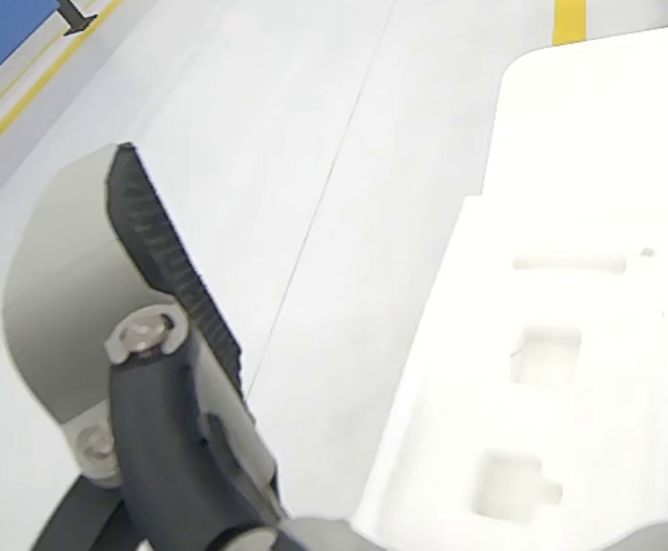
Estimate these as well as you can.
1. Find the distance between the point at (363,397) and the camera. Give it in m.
1.286
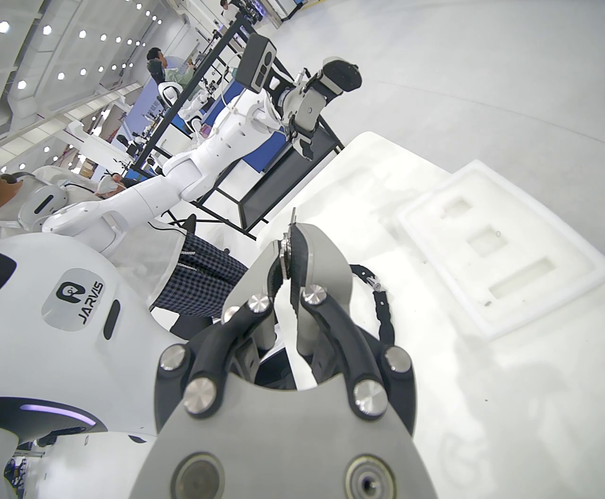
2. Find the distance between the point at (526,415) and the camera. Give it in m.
0.286
